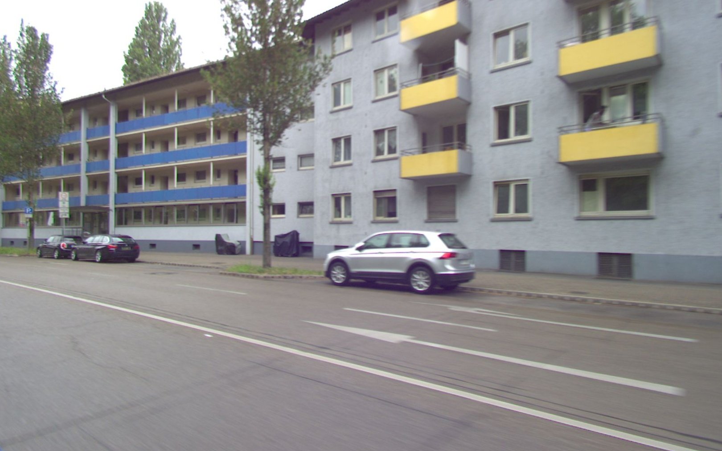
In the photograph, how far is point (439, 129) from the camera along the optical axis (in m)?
19.4

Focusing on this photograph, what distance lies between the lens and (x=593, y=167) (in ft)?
48.0

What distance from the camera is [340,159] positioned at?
22202mm

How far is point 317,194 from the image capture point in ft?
74.0

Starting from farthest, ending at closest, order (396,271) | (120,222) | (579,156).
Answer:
1. (120,222)
2. (579,156)
3. (396,271)

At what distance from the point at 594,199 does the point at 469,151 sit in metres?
4.60

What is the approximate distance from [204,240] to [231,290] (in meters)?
18.2

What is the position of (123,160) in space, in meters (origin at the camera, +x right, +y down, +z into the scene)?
(-17.97, -4.76, 32.58)

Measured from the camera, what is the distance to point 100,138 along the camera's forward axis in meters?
33.9

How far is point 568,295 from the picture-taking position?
37.0 ft

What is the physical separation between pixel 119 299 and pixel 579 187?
13914 mm

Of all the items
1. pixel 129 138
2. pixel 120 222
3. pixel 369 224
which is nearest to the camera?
pixel 369 224

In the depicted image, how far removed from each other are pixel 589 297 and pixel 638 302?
99 cm

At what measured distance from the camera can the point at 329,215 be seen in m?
22.0

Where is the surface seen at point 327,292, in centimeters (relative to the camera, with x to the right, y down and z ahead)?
(-89, 171, 1165)

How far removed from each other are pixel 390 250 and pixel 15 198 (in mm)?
46255

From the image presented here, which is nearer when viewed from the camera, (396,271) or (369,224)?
(396,271)

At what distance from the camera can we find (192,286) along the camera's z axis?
12.5 meters

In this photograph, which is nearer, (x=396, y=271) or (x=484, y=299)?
(x=484, y=299)

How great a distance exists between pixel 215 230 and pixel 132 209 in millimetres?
8659

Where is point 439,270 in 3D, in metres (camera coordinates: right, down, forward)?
(1.92, 1.08, 11.04)

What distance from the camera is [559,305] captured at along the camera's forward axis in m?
10.4

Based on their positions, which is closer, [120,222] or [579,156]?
[579,156]
